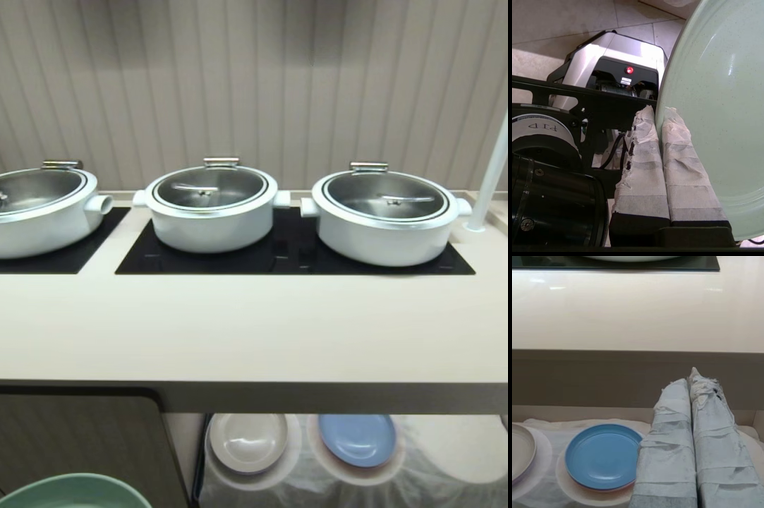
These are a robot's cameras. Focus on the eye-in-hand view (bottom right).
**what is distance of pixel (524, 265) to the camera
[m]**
~0.625m

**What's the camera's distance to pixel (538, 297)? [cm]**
~51.9cm

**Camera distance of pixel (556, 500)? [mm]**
~697mm

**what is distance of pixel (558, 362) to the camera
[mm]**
~410mm

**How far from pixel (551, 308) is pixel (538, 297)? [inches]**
~1.8in

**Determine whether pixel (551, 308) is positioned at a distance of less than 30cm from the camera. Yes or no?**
no

